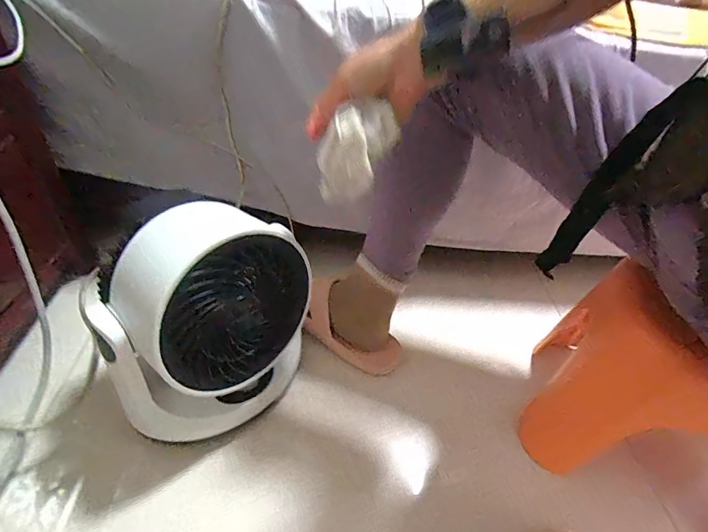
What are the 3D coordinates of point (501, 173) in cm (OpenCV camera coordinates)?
(24.6, -15.4, 69.2)

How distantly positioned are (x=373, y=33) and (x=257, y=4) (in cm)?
16.0

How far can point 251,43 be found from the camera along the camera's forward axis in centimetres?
57.3

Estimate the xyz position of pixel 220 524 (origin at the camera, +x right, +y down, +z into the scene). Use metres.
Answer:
(-0.154, 0.297, 0.463)

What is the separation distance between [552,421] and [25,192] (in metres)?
0.848

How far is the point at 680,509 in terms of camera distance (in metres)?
0.662

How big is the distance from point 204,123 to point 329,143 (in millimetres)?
371

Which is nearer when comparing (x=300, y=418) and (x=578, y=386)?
(x=578, y=386)

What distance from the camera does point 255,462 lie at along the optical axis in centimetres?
51.4

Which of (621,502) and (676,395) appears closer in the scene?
(676,395)

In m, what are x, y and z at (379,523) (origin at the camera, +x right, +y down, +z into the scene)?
(0.031, 0.328, 0.516)

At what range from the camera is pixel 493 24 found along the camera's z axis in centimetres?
33.8

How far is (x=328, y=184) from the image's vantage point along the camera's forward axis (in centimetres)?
43.5

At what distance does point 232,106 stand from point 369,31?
226 mm

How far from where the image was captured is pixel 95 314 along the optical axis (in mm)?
409

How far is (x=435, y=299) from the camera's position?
814 millimetres

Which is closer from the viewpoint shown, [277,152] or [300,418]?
[300,418]

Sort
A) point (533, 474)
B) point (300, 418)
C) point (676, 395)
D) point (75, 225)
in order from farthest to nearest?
1. point (75, 225)
2. point (533, 474)
3. point (300, 418)
4. point (676, 395)

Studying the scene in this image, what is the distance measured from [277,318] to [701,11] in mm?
762

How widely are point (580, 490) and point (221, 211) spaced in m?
0.795

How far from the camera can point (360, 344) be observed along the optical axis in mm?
663

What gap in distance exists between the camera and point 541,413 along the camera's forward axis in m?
0.521

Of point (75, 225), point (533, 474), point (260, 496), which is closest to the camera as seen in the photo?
point (260, 496)
